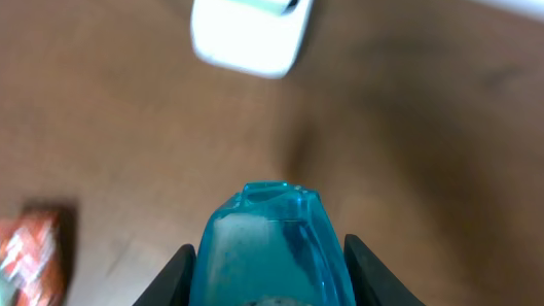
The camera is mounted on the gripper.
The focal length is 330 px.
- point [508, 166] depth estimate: 325 millimeters
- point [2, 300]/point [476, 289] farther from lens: point [476, 289]
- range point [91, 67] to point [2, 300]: 203 millimeters
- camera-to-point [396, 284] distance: 68 millimeters
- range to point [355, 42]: 331 millimeters
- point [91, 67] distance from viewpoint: 304 millimeters
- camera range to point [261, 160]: 304 millimeters
